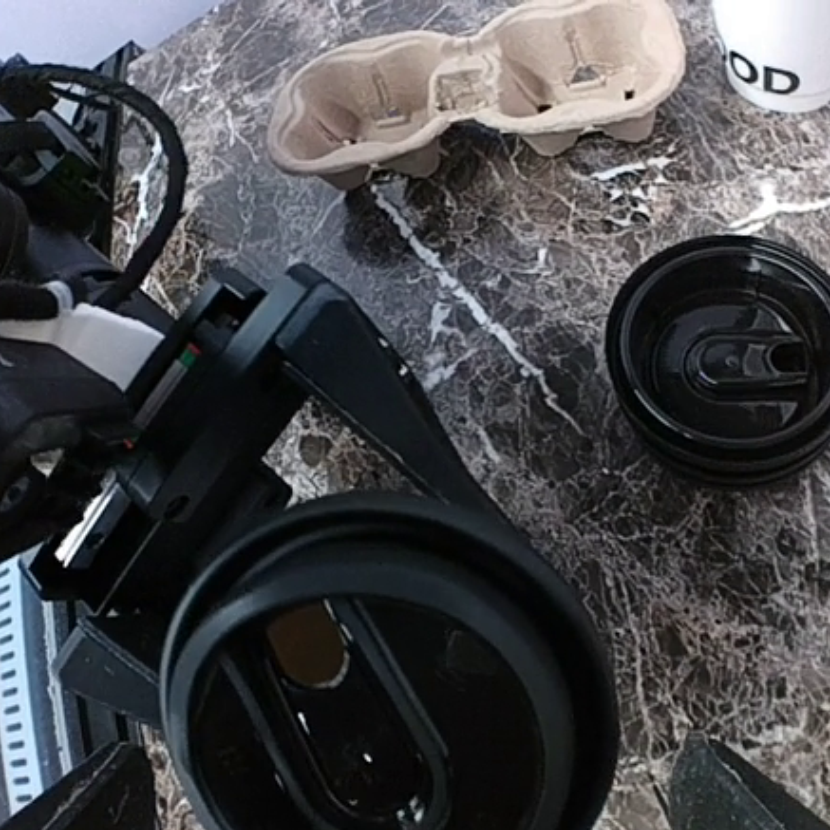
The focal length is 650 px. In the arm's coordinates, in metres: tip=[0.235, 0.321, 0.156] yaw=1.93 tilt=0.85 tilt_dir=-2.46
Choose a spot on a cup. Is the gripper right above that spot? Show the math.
Cup: pixel (783, 46)
Going straight down, the gripper lands at: (429, 779)
Offset right in the picture ≈ 0.144 m
Offset up in the picture ≈ 0.260 m
Picture right, in the arm's axes = (cos(yaw), sin(yaw)) = (cos(1.93), sin(1.93)) = (-0.352, 0.936)
Picture up, in the arm's axes = (-sin(yaw), cos(yaw)) = (-0.936, -0.352)
Move = offset right × picture right + offset up × picture up = 0.144 × (-0.352, 0.936) + 0.260 × (-0.936, -0.352) = (-0.294, 0.043) m
Goal = tip + move = (0.235, 0.321) + (-0.294, 0.043) = (-0.059, 0.364) m
Length of the move = √((-0.294)² + 0.043²) = 0.297 m
Lined up (within 0.02 m)? 0.297 ≥ 0.02, so no
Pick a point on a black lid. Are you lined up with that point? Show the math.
Black lid: pixel (734, 342)
Going straight down, the gripper lands at: (429, 779)
Offset right in the picture ≈ 0.081 m
Offset up in the picture ≈ 0.125 m
Picture right, in the arm's axes = (cos(yaw), sin(yaw)) = (cos(1.93), sin(1.93)) = (-0.352, 0.936)
Picture up, in the arm's axes = (-sin(yaw), cos(yaw)) = (-0.936, -0.352)
Move = offset right × picture right + offset up × picture up = 0.081 × (-0.352, 0.936) + 0.125 × (-0.936, -0.352) = (-0.146, 0.032) m
Goal = tip + move = (0.235, 0.321) + (-0.146, 0.032) = (0.089, 0.353) m
Length of the move = √((-0.146)² + 0.032²) = 0.149 m
Lined up (within 0.02 m)? 0.149 ≥ 0.02, so no
